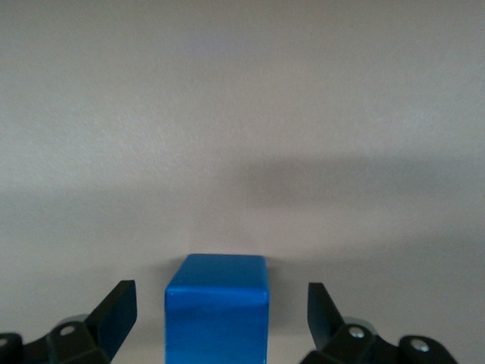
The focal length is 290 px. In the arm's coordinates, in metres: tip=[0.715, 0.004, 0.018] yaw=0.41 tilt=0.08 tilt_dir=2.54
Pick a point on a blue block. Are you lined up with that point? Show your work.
Blue block: at (217, 293)
Where the gripper would land: (225, 290)
Error right in the picture: about -0.001 m
Error up in the picture: about 0.010 m
Picture right, in the arm's axes = (cos(yaw), sin(yaw)) = (cos(0.41), sin(0.41)) = (0.917, 0.399)
Picture up, in the arm's axes = (-sin(yaw), cos(yaw)) = (-0.399, 0.917)
Move = error right * picture right + error up * picture up = -0.001 * (0.917, 0.399) + 0.010 * (-0.399, 0.917) = (-0.005, 0.009) m
New position = tip + move = (0.715, 0.004) + (-0.005, 0.009) = (0.710, 0.013) m
Distance to move = sqrt((-0.005)^2 + 0.009^2) = 0.010 m
Lined up (within 0.02 m)? 0.010 < 0.02, so yes
